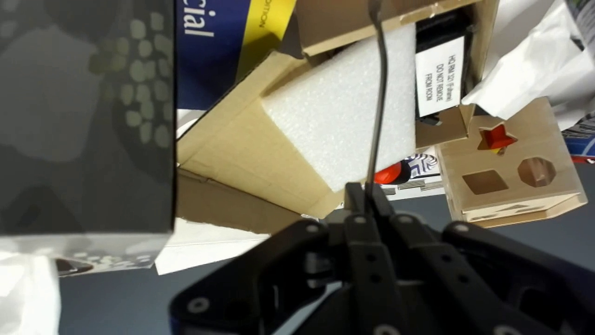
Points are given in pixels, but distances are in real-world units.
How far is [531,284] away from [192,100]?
23.9cm

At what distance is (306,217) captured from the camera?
1.500ft

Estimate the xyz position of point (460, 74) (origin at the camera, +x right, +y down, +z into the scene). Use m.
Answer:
(0.132, -0.078, 0.282)

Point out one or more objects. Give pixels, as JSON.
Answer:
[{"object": "cake spatula", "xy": [382, 79]}]

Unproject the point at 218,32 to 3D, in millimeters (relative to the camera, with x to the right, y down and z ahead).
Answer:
(-48, -81, 202)

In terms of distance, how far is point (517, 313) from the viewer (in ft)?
0.244

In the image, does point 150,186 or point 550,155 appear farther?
point 550,155

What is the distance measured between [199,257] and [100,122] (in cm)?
55.5

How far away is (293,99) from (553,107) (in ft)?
1.345

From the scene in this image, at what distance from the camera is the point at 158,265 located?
2.027ft

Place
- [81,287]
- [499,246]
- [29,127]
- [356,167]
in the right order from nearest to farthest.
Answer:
[29,127], [499,246], [356,167], [81,287]

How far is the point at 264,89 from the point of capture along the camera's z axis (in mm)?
233

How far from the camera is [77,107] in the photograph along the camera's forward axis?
97 millimetres

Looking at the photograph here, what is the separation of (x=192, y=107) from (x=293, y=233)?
19.1 centimetres

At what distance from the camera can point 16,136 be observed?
88 millimetres

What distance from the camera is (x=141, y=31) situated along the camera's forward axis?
4.49 inches

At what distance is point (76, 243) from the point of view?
0.093 metres

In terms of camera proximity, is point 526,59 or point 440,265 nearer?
point 440,265
